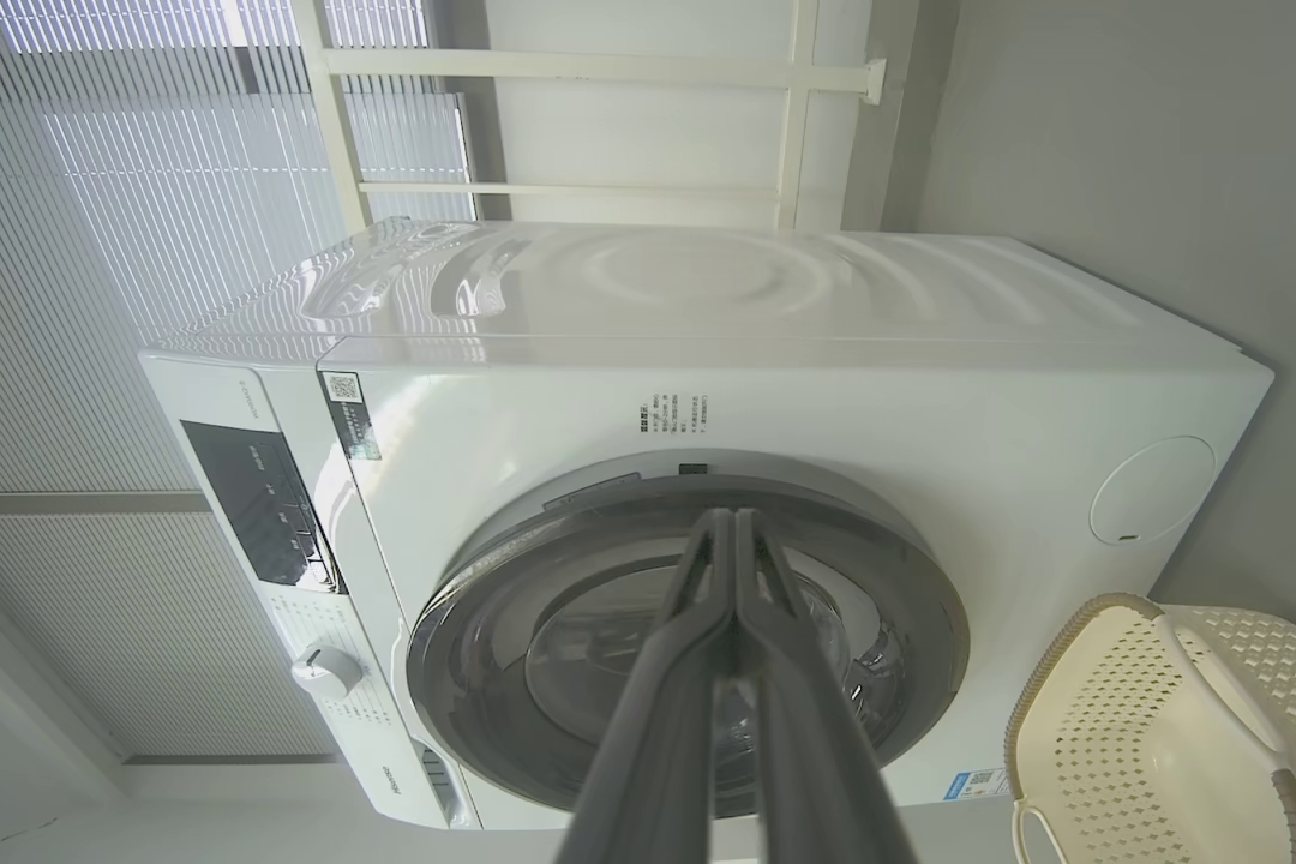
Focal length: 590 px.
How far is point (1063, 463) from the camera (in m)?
0.425
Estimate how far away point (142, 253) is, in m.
1.051
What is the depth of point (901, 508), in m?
0.441
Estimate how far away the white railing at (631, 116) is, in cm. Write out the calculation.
Real size ≈ 76.6 cm
Edge pixels: (318, 116), (805, 116)
Size in pixels = 805 − 318 = 487 px
Depth = focal length × real size / size in pixels = 590 × 76.6 / 487 = 92.8 cm
